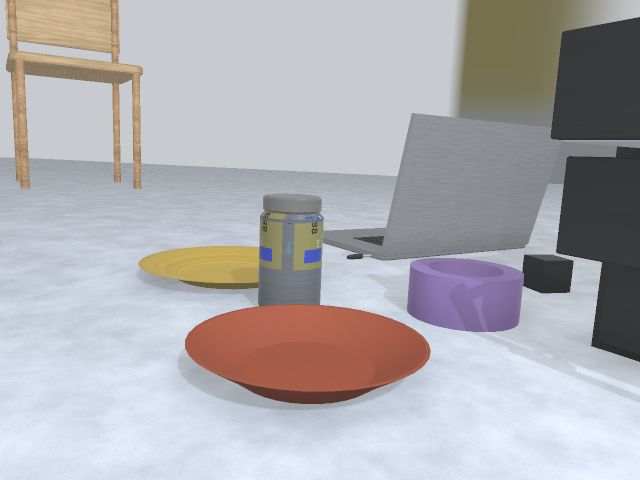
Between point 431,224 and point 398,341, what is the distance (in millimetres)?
452

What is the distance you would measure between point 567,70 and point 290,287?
0.289m

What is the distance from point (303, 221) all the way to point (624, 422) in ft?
0.957

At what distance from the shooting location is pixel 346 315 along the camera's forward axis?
0.446 m

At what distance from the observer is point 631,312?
0.416 metres

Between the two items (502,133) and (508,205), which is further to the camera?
(508,205)

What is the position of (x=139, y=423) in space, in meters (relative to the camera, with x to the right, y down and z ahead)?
(-0.103, 0.105, 0.297)

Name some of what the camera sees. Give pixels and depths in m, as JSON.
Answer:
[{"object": "jar", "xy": [290, 250], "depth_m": 0.488}, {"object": "block", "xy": [547, 273], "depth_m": 0.634}]

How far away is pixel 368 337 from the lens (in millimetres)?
420

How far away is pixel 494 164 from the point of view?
84.5 cm

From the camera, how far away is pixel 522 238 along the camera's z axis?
3.165ft

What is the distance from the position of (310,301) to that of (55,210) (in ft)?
3.211

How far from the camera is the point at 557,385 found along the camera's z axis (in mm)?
372

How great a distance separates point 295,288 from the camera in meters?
0.494

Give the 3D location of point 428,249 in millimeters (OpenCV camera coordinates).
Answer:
(175, 15, 842)

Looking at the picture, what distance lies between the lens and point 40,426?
0.289 meters

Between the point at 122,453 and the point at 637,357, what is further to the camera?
the point at 637,357

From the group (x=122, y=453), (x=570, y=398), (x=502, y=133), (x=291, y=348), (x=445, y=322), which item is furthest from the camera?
(x=502, y=133)
